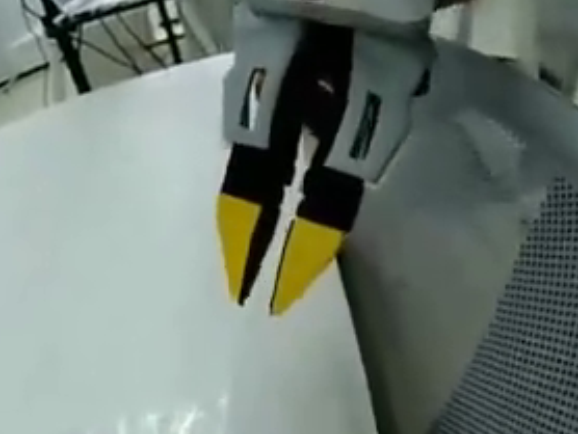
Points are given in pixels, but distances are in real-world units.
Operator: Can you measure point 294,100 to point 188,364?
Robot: 7.2 inches
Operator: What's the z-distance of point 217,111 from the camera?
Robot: Depth: 22.1 inches.
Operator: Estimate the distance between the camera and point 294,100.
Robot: Around 7.2 inches.
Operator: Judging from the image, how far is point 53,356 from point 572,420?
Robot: I'd say 13.4 inches.
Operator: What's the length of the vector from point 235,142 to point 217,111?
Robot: Around 15.6 inches.
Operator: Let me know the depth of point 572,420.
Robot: Point 572,420 sits about 6.1 inches away.
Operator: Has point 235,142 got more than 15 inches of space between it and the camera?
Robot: nope
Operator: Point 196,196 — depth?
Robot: That's 16.4 inches.
